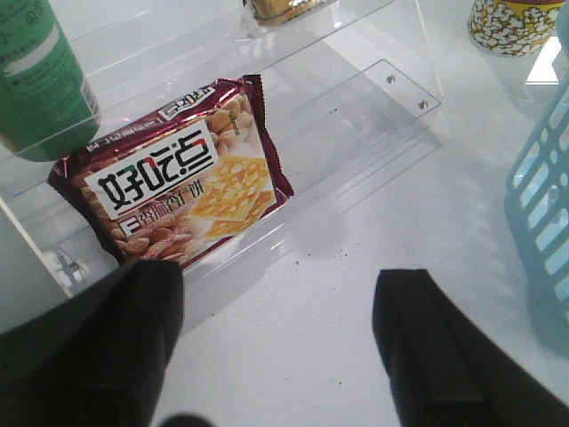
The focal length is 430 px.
- What would the coordinates of the red-brown snack packet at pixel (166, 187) be in the camera's reference frame (x right, y down, z forward), in centimeters?
= (-7.7, -0.4, 28.5)
- Relative to the camera, what is the 3D location of the green bottle? Give three values in centimeters along the axes x right, y down, z forward.
= (-13.7, -5.3, 25.4)
- x, y, z in centimeters of the popcorn cup relative to the camera (x right, y down, z forward)?
= (24.0, -17.4, 46.4)
